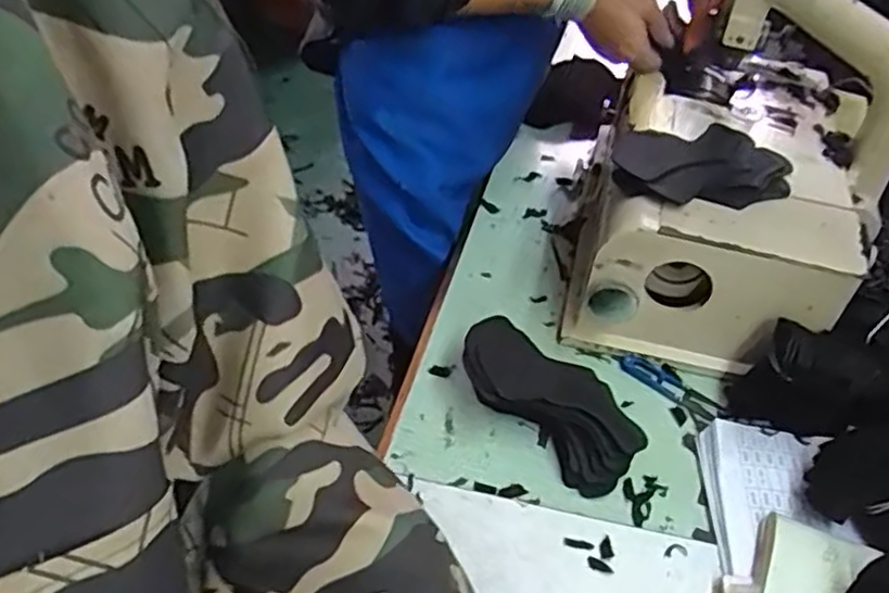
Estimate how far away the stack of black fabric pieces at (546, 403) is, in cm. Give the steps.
Edge pixels: (473, 325), (625, 475)
Actual span ≈ 18.4 cm
Span in the image = sqrt((625 - 473)^2 + (475 - 325)^2) = 214 px
Focal length ≈ 710 px
Distance = focal length * actual span / span in the image = 710 * 18.4 / 214 = 61.0 cm
